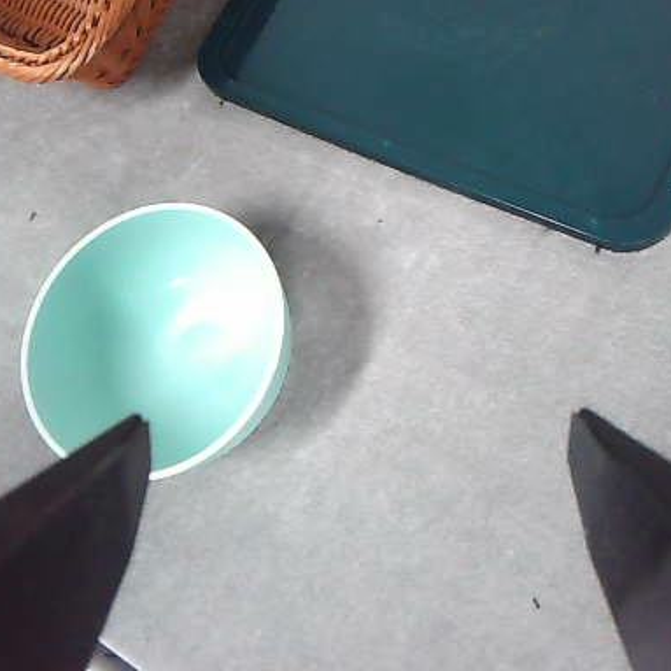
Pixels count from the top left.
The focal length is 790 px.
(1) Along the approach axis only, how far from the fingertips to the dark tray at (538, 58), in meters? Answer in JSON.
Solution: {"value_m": 0.296}
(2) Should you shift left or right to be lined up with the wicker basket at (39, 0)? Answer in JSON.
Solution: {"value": "left"}
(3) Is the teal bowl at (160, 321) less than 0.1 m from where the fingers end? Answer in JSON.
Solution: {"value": false}
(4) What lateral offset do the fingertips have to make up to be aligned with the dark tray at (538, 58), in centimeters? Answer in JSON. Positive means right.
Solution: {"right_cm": 8.9}
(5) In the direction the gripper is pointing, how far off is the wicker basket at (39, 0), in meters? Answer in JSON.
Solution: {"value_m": 0.399}
